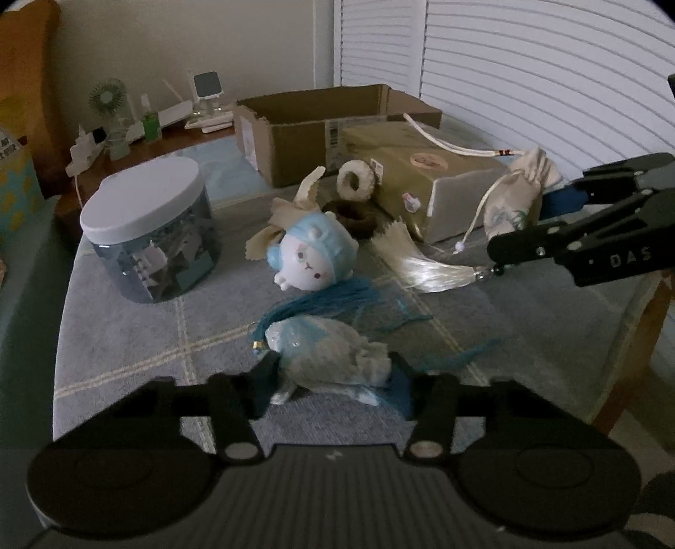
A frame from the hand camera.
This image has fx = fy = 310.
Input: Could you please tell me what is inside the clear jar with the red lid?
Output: The jar's lid is actually white, and it appears to hold a number of small wrapped or folded pieces.
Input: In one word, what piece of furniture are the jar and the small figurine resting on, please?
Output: Table
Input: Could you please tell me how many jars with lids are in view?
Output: There is one jar with a lid in view.
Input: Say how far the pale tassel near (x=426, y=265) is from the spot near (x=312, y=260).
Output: 0.079 m.
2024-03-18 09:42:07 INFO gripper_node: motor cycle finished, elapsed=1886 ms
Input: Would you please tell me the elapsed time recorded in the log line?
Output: The elapsed time recorded is 1886 ms.
